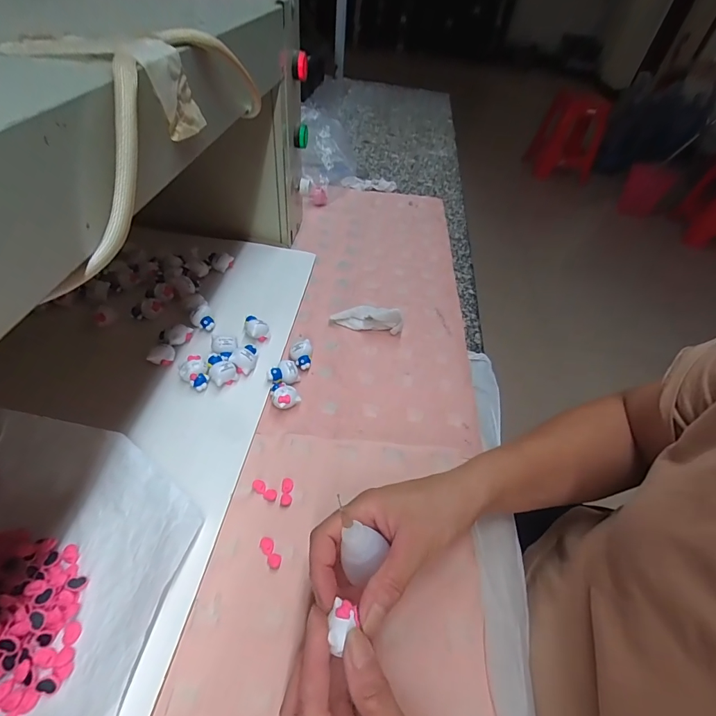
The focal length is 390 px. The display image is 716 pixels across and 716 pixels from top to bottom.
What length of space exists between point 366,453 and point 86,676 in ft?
0.787

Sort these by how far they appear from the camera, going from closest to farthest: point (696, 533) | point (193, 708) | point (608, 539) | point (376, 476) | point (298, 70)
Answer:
point (696, 533) < point (193, 708) < point (608, 539) < point (376, 476) < point (298, 70)

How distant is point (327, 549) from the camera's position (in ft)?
0.832

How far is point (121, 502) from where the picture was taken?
0.299 meters

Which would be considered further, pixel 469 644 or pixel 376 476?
pixel 376 476

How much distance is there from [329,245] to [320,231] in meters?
0.043

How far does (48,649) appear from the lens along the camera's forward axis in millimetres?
238

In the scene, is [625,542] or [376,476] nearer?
[625,542]

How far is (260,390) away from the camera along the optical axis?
0.403m

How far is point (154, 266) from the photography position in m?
0.487

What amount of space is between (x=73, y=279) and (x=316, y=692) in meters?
0.245

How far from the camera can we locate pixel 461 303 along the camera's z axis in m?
0.544

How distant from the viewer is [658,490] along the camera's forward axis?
26.1 centimetres

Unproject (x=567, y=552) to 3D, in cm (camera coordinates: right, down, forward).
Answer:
(18.4, 17.1, 34.0)

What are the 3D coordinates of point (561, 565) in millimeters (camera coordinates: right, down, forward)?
(175, 178, 333)

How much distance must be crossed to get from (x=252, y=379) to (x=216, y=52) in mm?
275

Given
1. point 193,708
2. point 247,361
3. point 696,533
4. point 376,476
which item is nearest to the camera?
point 696,533

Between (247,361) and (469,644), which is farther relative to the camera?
(247,361)

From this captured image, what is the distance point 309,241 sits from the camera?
0.618 metres

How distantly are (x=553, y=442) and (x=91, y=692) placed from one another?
368 millimetres

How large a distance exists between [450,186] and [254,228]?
46.6 cm

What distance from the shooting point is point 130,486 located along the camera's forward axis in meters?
0.306

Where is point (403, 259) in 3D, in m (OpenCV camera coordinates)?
(0.071, -0.154, 0.610)
